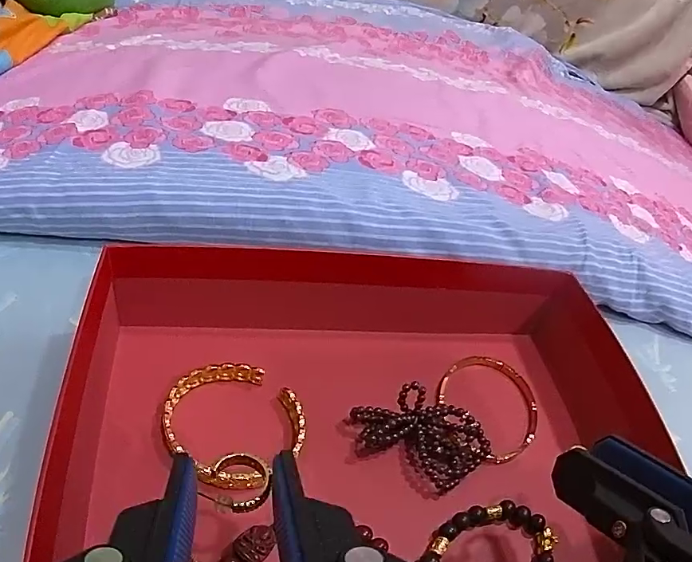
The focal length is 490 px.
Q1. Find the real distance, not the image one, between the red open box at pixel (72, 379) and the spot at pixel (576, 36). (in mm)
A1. 1193

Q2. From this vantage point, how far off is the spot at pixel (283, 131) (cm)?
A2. 35.0

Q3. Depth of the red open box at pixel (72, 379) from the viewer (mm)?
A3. 140

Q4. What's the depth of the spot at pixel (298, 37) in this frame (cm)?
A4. 60.4

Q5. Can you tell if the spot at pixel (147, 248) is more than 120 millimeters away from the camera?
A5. Yes

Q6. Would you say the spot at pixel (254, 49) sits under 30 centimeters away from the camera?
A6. No

